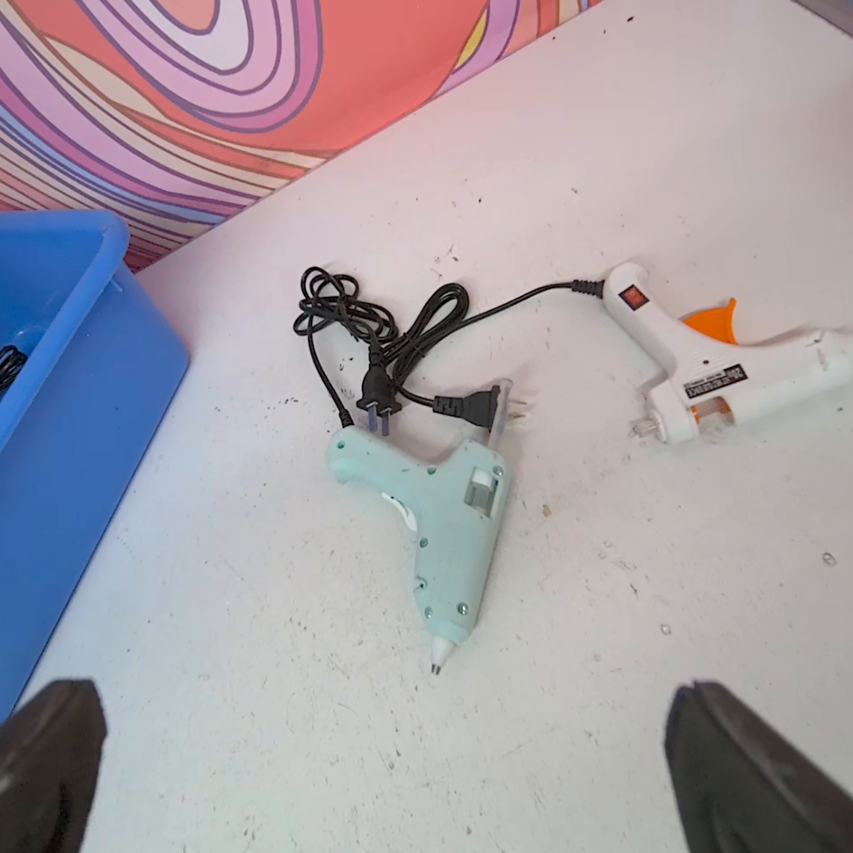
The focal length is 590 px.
Question: If the small mint glue gun seen at (450, 497) were moved halfway toward the white glue gun seen at (725, 376), would it then be left of the white glue gun seen at (725, 376) in the camera's view?
Answer: Yes.

Question: To increase the gap between the small mint glue gun seen at (450, 497) and the white glue gun seen at (725, 376) by moving only the small mint glue gun seen at (450, 497), do I sweep it left or right in the image?
Answer: Left.

